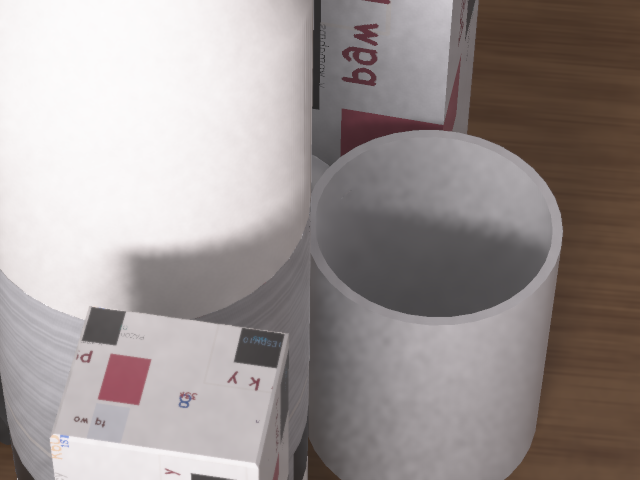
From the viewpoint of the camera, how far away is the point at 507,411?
711 mm

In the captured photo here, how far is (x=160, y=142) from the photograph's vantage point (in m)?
0.53

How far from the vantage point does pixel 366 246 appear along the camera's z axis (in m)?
0.74

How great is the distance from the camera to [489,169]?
715 millimetres

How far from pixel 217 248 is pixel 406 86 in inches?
6.23

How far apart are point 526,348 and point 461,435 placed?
0.04 m

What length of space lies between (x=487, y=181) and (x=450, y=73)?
0.04 m

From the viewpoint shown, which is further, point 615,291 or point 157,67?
point 615,291

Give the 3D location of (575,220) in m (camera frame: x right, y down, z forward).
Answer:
(0.089, -0.007, 0.813)

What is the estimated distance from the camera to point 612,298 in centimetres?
79.1

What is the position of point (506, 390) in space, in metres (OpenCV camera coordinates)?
(0.056, 0.045, 0.701)

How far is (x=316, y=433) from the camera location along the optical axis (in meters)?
0.74

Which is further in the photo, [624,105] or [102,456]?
[624,105]

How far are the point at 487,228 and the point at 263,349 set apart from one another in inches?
8.67

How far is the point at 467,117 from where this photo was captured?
0.81 m

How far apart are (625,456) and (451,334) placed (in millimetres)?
109

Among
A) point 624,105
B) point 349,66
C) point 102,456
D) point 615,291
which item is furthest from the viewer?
point 624,105

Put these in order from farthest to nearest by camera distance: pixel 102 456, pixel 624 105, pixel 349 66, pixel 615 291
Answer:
pixel 624 105
pixel 615 291
pixel 349 66
pixel 102 456

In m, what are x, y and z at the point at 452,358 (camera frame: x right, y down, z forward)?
(0.039, 0.035, 0.677)

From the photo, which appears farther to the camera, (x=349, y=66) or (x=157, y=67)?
(x=349, y=66)

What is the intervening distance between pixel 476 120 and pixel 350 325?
18.4 cm

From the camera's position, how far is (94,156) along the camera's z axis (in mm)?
536

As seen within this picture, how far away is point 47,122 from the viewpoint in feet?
1.75
